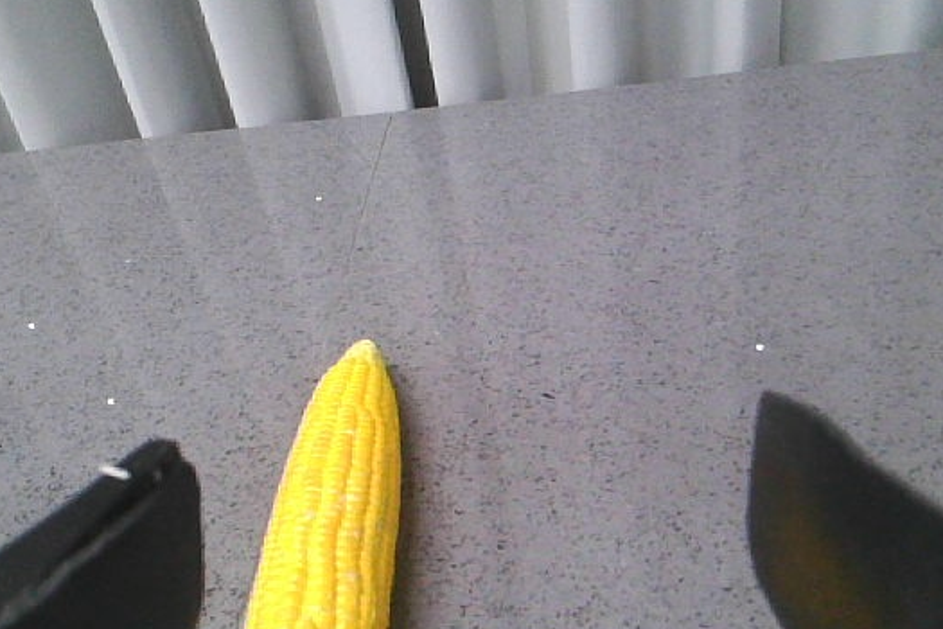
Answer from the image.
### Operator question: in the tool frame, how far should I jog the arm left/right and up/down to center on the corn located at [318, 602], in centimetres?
Left: 5.1 centimetres / down: 13.8 centimetres.

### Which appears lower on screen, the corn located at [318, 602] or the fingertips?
The corn located at [318, 602].

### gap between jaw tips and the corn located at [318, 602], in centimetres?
19.9 centimetres.

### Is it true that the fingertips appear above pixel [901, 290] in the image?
No.

